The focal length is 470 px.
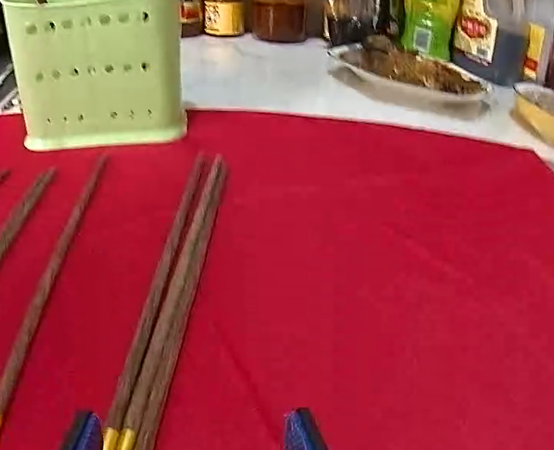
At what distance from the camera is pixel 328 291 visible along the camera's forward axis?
25.1 cm

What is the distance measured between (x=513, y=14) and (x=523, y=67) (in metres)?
0.100

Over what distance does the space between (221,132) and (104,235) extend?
6.71 inches

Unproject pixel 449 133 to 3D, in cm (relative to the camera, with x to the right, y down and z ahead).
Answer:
(18.3, -10.0, 47.3)

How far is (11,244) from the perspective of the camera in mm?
259

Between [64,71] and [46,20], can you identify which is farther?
[64,71]

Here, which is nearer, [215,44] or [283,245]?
[283,245]

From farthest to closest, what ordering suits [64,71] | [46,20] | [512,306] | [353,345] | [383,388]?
[64,71], [46,20], [512,306], [353,345], [383,388]

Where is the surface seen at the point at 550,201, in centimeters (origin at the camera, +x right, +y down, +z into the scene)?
(25.1, -3.1, 38.1)

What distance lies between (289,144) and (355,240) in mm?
136

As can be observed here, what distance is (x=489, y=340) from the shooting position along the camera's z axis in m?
0.233

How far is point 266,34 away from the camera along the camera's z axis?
75.6 centimetres

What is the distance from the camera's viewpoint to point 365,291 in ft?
0.836

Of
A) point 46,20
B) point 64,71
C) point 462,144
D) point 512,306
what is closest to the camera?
point 512,306

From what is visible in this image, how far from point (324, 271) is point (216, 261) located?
2.38 inches

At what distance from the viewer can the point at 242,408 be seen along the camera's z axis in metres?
0.185

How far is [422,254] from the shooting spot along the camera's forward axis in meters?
0.289

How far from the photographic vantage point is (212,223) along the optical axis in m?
0.290

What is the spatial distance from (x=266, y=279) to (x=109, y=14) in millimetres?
233

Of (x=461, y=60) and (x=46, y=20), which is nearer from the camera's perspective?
(x=46, y=20)

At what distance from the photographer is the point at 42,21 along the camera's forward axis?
309 millimetres

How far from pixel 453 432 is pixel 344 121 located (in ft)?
1.091

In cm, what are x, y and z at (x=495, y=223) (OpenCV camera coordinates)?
(16.6, -0.7, 33.3)
